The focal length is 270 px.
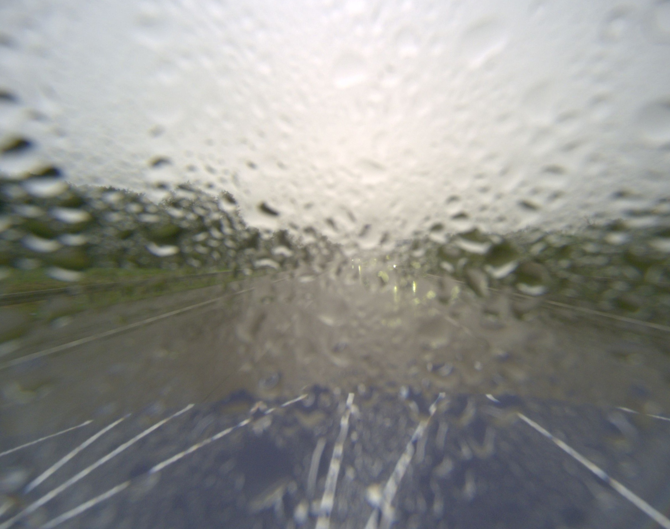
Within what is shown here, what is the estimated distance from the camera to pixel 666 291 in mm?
5560

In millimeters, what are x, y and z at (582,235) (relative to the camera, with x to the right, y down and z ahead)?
(10328, -1215, 10416)

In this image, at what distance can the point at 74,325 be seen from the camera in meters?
7.87

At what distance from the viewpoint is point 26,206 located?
51.3 meters

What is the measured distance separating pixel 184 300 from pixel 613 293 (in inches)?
583

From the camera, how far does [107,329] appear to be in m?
7.34

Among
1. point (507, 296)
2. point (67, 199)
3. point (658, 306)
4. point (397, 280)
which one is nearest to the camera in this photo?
point (658, 306)

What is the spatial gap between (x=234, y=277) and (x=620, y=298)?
22.1 metres

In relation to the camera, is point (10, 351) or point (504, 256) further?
point (504, 256)

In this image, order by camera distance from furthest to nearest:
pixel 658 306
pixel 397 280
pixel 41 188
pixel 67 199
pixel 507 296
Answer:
pixel 67 199 → pixel 41 188 → pixel 397 280 → pixel 507 296 → pixel 658 306

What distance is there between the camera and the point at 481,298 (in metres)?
14.7

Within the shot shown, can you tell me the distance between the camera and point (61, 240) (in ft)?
197

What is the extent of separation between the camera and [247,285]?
17.4m

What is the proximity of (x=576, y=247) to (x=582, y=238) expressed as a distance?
1.39 feet

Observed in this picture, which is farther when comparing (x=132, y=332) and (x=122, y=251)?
(x=122, y=251)

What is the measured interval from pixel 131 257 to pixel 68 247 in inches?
400

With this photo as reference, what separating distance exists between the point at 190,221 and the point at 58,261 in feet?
97.6

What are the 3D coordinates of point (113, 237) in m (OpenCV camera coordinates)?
(-44.81, -5.56, 57.69)

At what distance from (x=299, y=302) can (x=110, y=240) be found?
65.3 m

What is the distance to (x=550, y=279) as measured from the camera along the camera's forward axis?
893 centimetres

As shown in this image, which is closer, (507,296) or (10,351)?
(10,351)

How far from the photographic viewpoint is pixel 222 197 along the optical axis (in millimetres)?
56911

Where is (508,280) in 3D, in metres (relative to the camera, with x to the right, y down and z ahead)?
(7.86, 0.72, 11.54)
